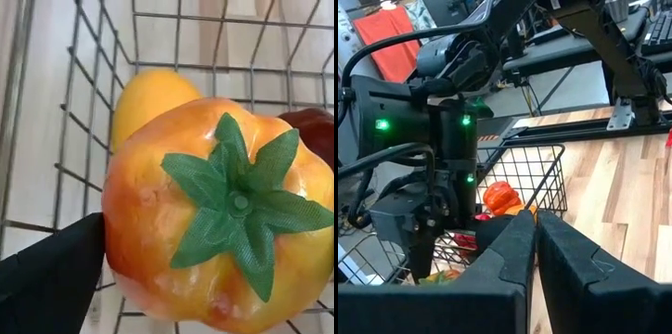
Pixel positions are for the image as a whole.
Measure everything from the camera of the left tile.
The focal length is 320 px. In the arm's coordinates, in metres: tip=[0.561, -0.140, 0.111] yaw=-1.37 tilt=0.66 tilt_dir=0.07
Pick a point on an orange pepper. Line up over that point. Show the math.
Orange pepper: pixel (220, 211)
Spot straight below the gripper: (226, 231)
Offset right in the picture ≈ -0.007 m
Offset up in the picture ≈ 0.001 m
Picture right, in the arm's axes = (cos(yaw), sin(yaw)) = (cos(-1.37), sin(-1.37)) = (0.199, -0.980)
Picture up, in the arm's axes = (-sin(yaw), cos(yaw)) = (0.980, 0.199)
Move = offset right × picture right + offset up × picture up = -0.007 × (0.199, -0.980) + 0.001 × (0.980, 0.199) = (0.000, 0.007) m
Goal = tip + move = (0.561, -0.140) + (0.000, 0.007) = (0.561, -0.133) m
Length of the move = √(0.000² + 0.007²) = 0.007 m
Lined up already (within 0.02 m)? 0.007 < 0.02, so yes
